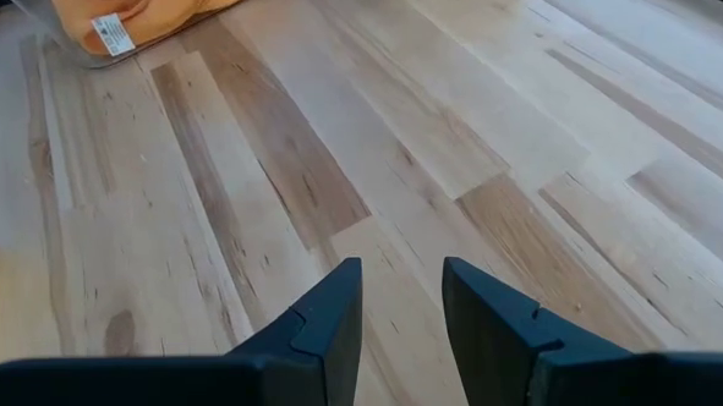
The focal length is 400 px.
Is point (307, 229) nearer the camera than point (190, 168), or is it the reverse?
=> point (307, 229)
How far does point (366, 196) lie from the point of view of this shot?
=> 24.7 cm
Along the viewing direction, how far away is point (103, 206)?
=> 27.0 cm
Report the point-to-point distance between point (103, 206) and point (307, 229).
=> 14.6 cm
What's the depth of point (228, 196) in this frame?
=> 26.1 cm
From where the camera stands, is point (362, 180) or point (245, 327) closer?
=> point (245, 327)
